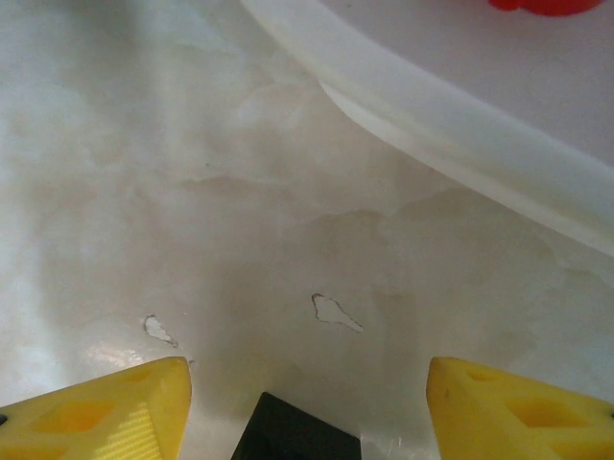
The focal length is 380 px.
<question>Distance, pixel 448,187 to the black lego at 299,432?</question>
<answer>3.0 inches</answer>
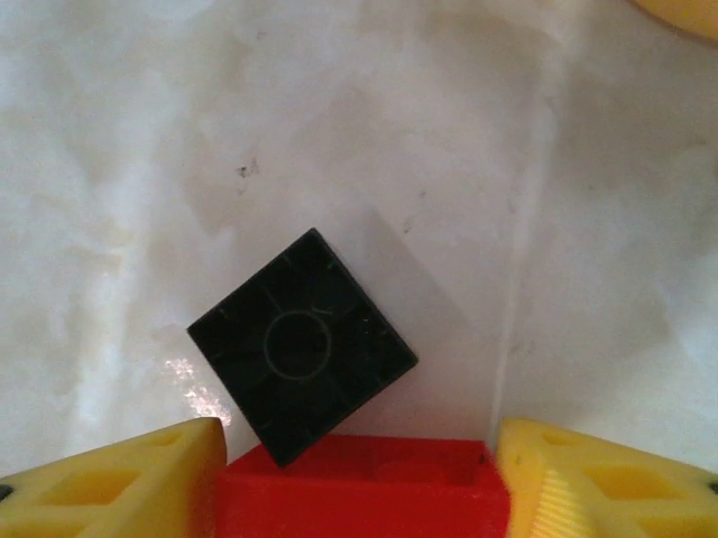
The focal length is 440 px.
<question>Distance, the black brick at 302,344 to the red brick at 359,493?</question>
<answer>1.1 inches</answer>
